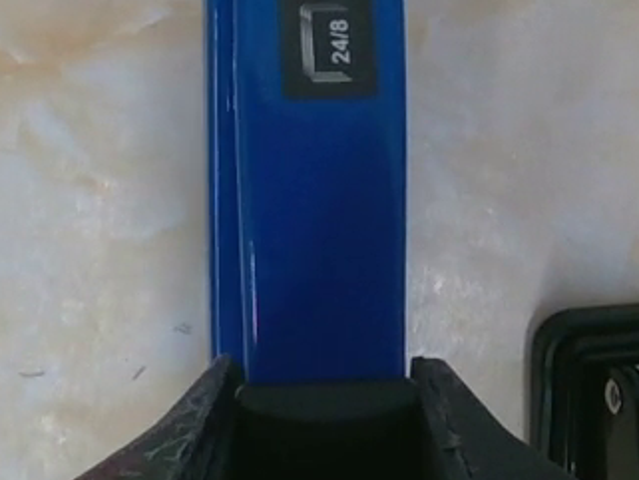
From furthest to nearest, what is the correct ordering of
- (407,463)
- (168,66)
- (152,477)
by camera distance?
(168,66) > (407,463) > (152,477)

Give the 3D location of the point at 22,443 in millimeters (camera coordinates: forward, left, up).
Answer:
(167, 57, -39)

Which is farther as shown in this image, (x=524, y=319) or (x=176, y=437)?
(x=524, y=319)

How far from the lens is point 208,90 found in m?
0.155

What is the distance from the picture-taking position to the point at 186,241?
161 millimetres

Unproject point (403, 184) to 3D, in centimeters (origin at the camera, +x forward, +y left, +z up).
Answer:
(11.8, -1.2, 0.8)

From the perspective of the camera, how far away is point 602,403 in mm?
157

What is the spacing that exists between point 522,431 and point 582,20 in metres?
0.082

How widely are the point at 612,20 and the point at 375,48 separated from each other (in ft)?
0.216

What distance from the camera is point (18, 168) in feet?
0.512

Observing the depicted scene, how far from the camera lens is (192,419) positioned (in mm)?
111

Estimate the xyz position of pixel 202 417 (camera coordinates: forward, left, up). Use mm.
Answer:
(111, 15, -23)

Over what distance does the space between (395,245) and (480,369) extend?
2.52 inches

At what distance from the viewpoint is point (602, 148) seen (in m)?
0.165

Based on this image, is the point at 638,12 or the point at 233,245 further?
the point at 638,12

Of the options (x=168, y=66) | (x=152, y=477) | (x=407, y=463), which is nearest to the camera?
(x=152, y=477)

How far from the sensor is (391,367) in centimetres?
11.9

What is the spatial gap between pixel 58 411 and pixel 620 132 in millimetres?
120

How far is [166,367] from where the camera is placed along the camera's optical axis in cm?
16.6

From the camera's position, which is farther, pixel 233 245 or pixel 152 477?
pixel 233 245

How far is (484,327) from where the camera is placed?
0.558 ft

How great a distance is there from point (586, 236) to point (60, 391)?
10.6cm

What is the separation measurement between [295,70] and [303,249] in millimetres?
24
